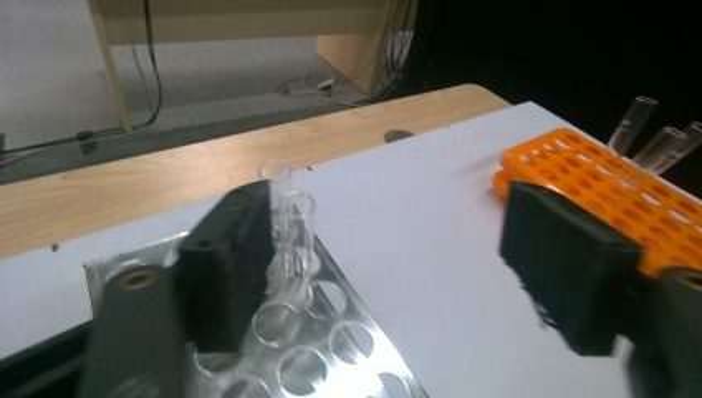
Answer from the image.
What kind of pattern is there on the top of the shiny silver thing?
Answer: It has rows of round holes.
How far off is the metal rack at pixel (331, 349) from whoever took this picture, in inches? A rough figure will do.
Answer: From the lens, the metal rack at pixel (331, 349) is about 6in away.
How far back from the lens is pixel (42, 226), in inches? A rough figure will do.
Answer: Seen from the camera, pixel (42, 226) lies at a depth of 11in.
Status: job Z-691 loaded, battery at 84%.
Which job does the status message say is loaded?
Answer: Job Z-691
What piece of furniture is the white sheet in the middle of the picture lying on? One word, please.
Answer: Table
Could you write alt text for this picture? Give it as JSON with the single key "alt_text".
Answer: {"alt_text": "A dark two-fingered gripper above a table, with a silver rack and glass tubes on the left and an orange rack on the right."}
